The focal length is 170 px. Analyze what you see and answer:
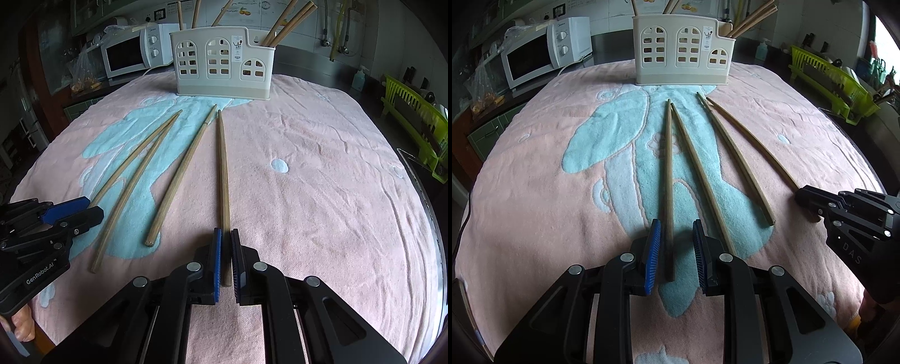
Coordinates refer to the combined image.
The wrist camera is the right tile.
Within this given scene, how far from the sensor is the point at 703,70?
0.284 metres

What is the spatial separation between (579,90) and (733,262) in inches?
15.73

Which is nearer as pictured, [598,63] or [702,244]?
[702,244]

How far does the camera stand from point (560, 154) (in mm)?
171

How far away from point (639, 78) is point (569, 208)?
0.268 m

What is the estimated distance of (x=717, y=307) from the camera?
0.093 meters

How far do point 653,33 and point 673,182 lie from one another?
0.262m

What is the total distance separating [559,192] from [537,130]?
0.520ft

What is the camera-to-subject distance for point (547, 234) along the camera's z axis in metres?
0.113

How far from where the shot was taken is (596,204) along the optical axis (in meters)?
0.138

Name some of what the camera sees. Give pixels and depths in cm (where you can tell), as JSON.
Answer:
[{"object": "cream utensil holder", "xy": [684, 56], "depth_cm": 25.5}, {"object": "green dish rack", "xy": [827, 78]}, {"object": "white microwave", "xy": [544, 52]}, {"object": "soap bottle", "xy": [761, 50], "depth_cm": 74.3}]

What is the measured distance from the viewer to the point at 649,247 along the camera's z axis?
8.3cm

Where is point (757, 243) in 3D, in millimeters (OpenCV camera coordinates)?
(64, 51, 124)

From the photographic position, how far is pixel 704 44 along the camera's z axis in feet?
0.782

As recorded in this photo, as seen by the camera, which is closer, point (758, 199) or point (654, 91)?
point (758, 199)

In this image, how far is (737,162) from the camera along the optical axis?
0.578ft

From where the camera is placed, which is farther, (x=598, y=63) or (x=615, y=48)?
(x=615, y=48)

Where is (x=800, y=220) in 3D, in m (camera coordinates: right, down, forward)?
(0.121, 0.039, 0.136)
